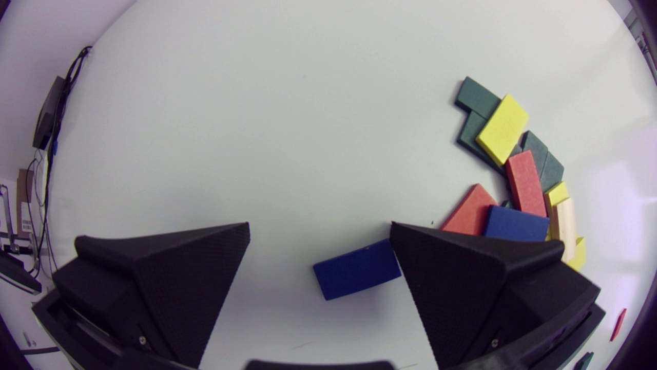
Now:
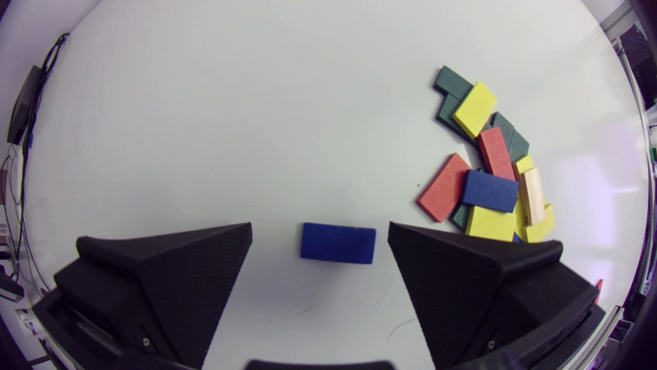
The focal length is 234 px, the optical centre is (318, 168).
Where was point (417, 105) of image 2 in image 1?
[436, 125]
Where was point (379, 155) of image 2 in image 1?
[387, 187]
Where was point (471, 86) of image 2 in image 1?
[499, 101]
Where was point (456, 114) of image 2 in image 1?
[480, 136]
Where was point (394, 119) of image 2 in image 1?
[408, 143]
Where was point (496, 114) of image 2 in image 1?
[527, 133]
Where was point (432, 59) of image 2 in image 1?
[456, 69]
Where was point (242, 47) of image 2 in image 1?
[243, 63]
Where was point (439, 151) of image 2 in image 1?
[460, 180]
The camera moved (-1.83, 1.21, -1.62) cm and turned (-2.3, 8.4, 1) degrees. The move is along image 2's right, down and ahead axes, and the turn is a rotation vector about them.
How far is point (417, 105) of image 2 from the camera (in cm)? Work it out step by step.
Same point in image 1: (436, 125)
Lens distortion: too large to triangulate
Depth by eye ≈ 14.1 cm
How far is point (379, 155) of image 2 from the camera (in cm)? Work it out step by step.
Same point in image 1: (387, 187)
Lens distortion: small
Corrected for the turn = (387, 187) rotated by (2.3, -8.4, -1) degrees = (351, 176)
Disparity in x = 351 − 379 = -28 px
Pixels from centre = 351 − 318 = 33 px
Depth = (focal length × move right − pixels from centre × move ahead) / disparity = (234 × (-1.83) − 33 × (-1.62)) / (-28) = (-428.22 − (-53.46)) / (-28) = -374.76 / (-28) = 13.4 cm
